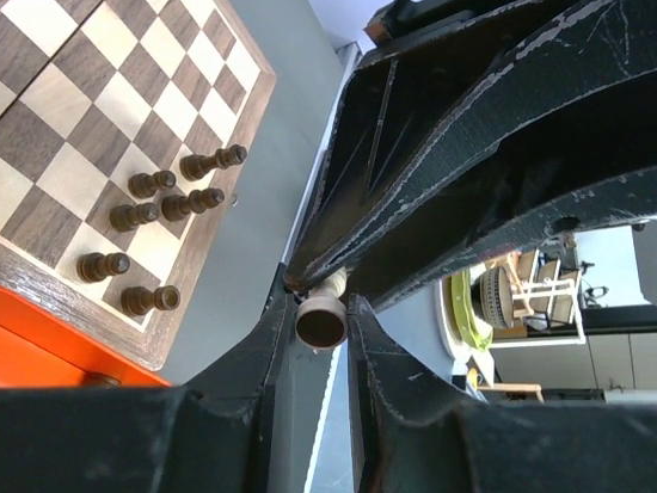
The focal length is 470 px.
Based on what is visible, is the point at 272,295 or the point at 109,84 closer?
the point at 109,84

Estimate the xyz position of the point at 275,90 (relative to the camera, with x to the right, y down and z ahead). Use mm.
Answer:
(-54, -158, 469)

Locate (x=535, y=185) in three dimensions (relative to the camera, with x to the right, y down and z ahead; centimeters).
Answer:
(6.1, -1.8, 13.9)

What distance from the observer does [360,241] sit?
0.142m

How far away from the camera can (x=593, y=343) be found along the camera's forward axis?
3.695 metres

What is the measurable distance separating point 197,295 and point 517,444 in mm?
328

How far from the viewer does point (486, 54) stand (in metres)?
0.127

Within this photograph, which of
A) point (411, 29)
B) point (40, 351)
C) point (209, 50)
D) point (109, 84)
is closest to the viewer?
point (411, 29)

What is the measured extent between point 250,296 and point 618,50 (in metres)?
0.330

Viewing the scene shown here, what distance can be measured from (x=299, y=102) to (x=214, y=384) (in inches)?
18.40

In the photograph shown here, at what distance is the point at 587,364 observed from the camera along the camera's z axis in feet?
12.351

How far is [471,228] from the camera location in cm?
14.7

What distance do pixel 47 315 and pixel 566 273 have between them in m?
4.223

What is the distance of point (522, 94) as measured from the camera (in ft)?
0.365

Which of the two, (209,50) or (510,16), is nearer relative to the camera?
(510,16)

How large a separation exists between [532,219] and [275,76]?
342 mm

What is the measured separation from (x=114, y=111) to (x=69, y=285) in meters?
0.105

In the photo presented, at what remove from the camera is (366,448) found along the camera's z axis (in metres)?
0.063

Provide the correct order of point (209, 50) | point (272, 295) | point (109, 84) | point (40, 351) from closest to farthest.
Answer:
point (40, 351) < point (109, 84) < point (209, 50) < point (272, 295)

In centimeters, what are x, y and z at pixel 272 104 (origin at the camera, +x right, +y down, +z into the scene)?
(-5.5, -14.1, 46.2)

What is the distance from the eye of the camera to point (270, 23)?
1.572 feet

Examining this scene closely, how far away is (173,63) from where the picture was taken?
0.315 metres
